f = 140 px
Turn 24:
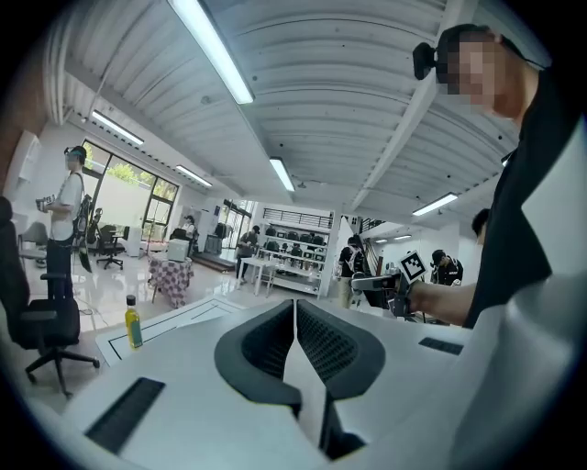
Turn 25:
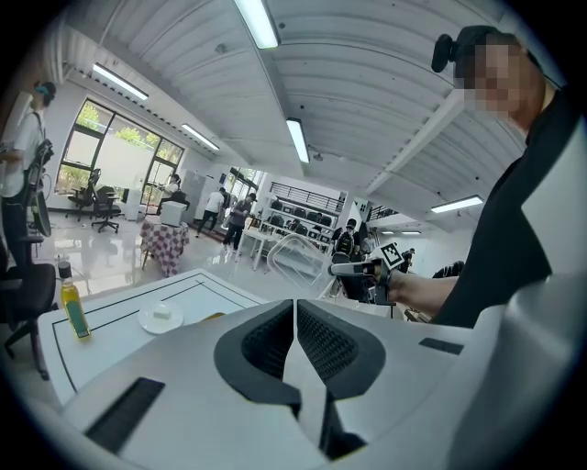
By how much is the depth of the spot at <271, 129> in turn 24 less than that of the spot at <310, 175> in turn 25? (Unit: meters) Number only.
2.31

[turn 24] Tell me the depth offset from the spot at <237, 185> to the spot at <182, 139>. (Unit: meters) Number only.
-2.47

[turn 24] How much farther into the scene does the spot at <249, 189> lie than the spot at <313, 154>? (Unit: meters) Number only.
2.41

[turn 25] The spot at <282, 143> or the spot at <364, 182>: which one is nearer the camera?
spot at <282, 143>

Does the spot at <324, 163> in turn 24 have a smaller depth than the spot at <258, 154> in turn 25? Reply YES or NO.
YES.

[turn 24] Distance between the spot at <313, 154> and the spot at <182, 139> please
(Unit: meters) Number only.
2.78

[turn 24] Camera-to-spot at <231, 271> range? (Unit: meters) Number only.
4.71

